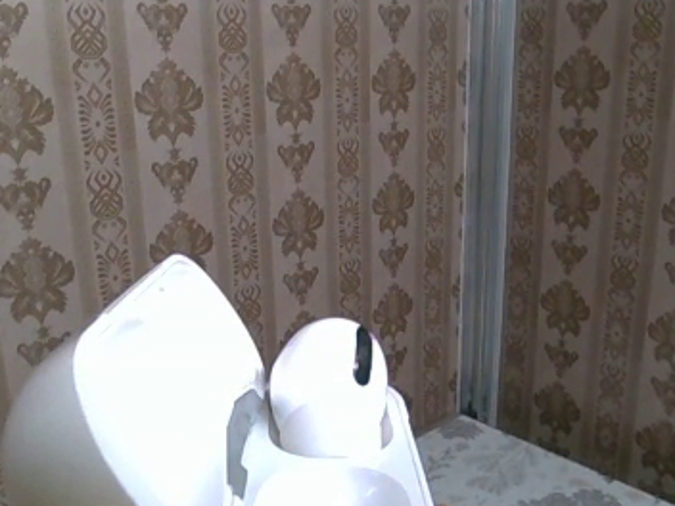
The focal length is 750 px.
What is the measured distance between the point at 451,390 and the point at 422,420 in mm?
64

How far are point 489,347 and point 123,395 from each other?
98.0cm

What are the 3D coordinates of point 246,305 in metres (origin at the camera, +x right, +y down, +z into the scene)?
(-0.094, 0.055, 0.769)

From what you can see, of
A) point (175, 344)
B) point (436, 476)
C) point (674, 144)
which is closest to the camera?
point (175, 344)

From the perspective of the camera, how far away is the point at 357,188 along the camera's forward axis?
33.25 inches

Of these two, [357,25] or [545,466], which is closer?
[357,25]

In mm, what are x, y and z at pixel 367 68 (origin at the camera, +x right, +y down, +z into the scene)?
(31, -199, 821)

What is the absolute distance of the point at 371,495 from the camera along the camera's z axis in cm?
7.4

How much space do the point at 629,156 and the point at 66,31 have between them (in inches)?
23.10

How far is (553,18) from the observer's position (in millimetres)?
868

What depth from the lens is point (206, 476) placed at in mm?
66

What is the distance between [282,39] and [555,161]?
361 millimetres

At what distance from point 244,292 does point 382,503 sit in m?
0.701

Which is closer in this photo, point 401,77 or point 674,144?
point 674,144

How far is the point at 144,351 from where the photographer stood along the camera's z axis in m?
0.071

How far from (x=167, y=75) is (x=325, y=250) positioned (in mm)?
261

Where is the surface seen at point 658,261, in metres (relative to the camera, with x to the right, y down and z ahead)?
(0.349, 0.010, 0.824)

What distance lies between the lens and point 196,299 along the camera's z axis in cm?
9.5

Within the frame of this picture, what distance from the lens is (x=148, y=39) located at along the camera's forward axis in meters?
0.650

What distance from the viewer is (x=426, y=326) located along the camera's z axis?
0.970 m

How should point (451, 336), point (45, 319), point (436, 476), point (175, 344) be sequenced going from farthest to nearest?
point (451, 336), point (436, 476), point (45, 319), point (175, 344)

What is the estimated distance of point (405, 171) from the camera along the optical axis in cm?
89.0
